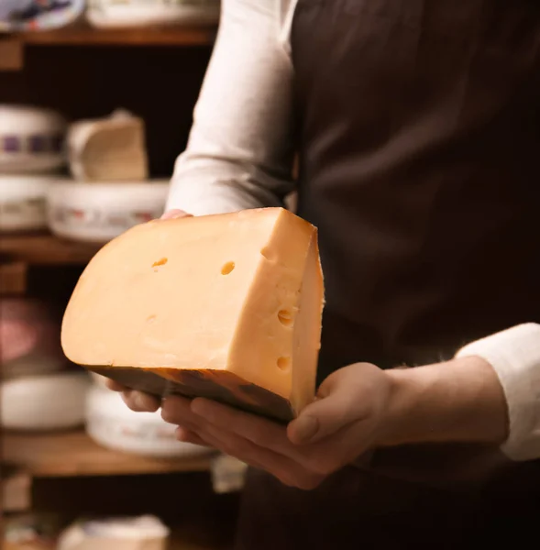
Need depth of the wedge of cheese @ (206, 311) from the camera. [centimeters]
93.9 centimetres

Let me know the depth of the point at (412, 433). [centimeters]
105.5 centimetres

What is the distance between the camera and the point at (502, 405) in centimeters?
106.6 centimetres

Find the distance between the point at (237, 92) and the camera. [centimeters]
116.3 centimetres

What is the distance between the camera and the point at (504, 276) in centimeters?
112.3 centimetres

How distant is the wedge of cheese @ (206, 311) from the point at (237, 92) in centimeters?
30.7 centimetres

